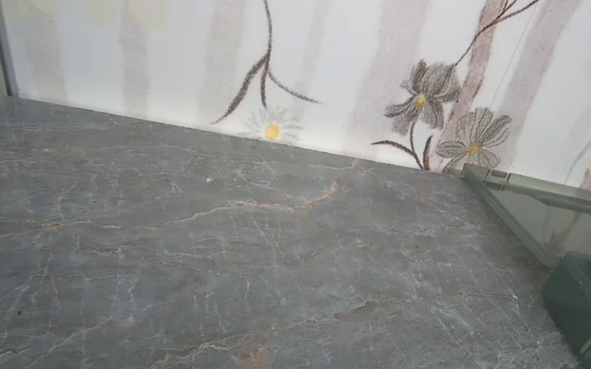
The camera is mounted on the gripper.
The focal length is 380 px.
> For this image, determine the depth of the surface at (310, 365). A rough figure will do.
24 cm
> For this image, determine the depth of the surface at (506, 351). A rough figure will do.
28 cm
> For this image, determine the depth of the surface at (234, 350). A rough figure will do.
24 cm
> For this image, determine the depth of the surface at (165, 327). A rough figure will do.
24 cm
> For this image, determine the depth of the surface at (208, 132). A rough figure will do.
44 cm
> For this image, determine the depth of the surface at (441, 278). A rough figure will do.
33 cm
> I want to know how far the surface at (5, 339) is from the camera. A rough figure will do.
21 cm
